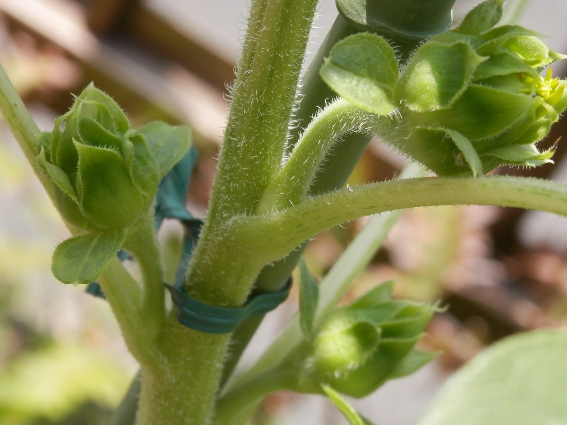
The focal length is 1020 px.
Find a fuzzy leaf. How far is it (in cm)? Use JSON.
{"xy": [478, 113], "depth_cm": 26.9}
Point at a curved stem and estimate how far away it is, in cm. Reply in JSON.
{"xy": [149, 274], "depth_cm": 32.1}
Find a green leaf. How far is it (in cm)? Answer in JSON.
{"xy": [436, 75], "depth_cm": 26.9}
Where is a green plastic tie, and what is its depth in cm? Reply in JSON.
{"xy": [223, 315], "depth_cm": 31.9}
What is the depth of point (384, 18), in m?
0.298
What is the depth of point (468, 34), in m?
0.277
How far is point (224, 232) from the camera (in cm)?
30.5
